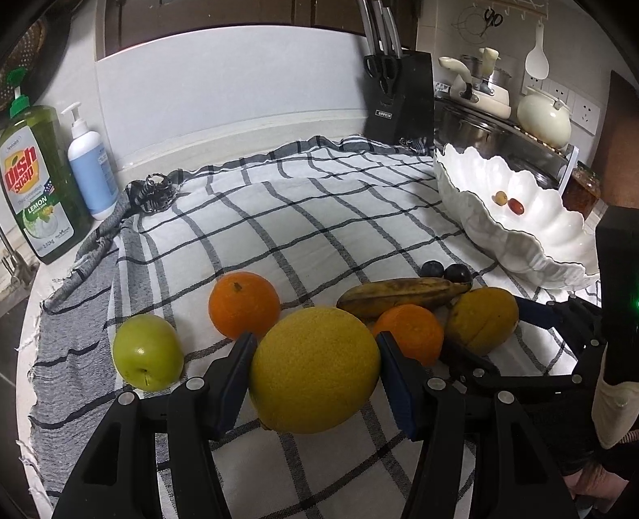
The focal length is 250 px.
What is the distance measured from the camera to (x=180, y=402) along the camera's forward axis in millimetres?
58

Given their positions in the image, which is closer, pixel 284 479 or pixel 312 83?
pixel 284 479

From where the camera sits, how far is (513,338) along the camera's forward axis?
0.16 metres

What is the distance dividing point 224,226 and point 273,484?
9.31 inches

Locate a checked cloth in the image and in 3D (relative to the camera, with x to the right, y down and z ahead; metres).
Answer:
(318, 223), at (-0.001, -0.038, 0.260)

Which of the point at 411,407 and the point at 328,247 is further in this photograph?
the point at 328,247

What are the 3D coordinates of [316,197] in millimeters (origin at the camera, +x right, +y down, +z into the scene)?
(-3, -76, 299)

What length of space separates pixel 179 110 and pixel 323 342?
1.385 feet

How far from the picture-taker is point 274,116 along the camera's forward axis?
1.364ft

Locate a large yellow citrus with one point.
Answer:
(314, 369)

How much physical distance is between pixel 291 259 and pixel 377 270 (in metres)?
0.08

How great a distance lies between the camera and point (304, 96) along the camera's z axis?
1.370 ft

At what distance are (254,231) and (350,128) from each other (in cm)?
39.1

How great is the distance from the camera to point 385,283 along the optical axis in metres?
0.17

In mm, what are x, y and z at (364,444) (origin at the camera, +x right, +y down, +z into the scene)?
(26, 105, 113)

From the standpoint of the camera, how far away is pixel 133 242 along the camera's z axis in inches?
8.24

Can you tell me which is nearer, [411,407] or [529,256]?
[411,407]

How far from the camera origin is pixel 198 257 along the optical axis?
0.714ft

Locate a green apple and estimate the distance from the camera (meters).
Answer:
[147, 352], 0.108 meters

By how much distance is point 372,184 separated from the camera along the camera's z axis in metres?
0.32
